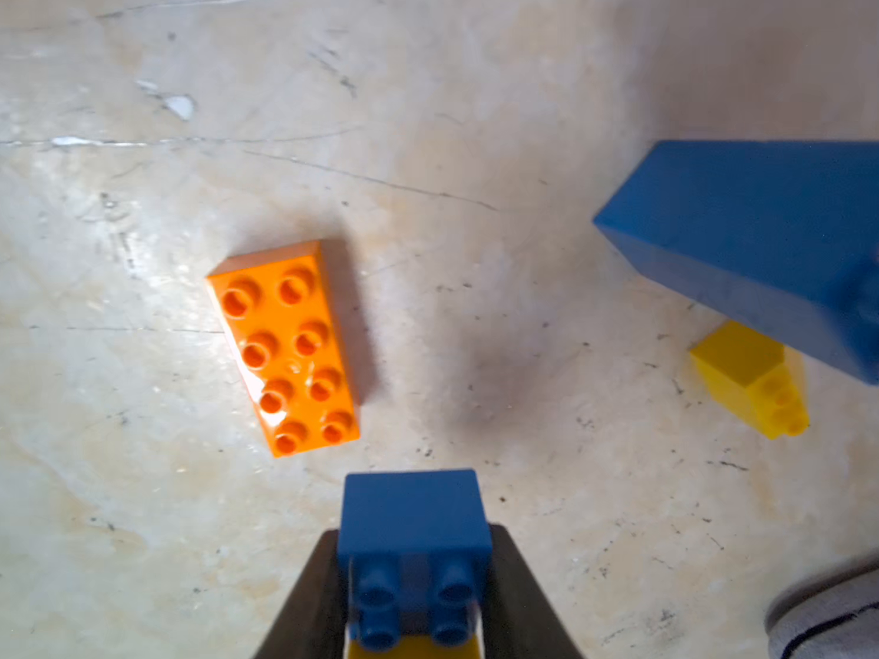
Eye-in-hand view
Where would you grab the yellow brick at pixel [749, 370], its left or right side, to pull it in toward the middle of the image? left
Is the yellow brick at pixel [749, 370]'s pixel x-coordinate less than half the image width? no
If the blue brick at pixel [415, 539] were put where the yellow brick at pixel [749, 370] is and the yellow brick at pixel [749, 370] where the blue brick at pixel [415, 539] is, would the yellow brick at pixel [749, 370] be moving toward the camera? yes
